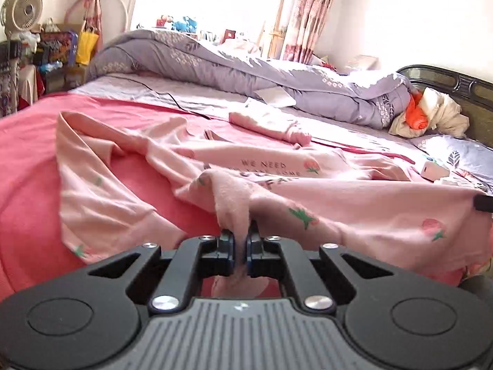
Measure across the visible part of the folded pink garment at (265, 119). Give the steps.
Physical size ≈ 21.0 cm
Edges: (233, 109), (310, 135)
Size in the image = sqrt((310 - 233)^2 + (135 - 109)^2) = 81 px
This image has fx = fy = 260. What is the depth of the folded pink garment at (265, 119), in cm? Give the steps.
Distance from the camera = focal length * physical size / size in the image = 260 * 21.0 / 81 = 67.4 cm
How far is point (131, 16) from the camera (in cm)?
216.3
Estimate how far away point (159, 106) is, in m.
0.633
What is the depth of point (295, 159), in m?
0.408
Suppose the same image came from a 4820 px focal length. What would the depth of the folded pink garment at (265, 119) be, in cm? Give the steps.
Distance from the camera = focal length * physical size / size in the image = 4820 * 21.0 / 81 = 1249.6 cm
